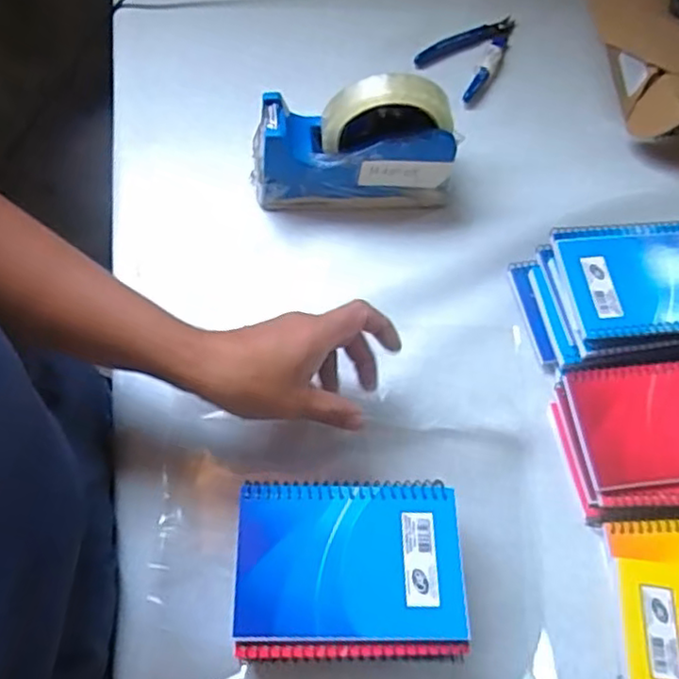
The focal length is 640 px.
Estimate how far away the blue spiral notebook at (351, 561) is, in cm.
37.2
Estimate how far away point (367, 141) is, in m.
0.479
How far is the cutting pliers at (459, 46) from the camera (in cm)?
62.6
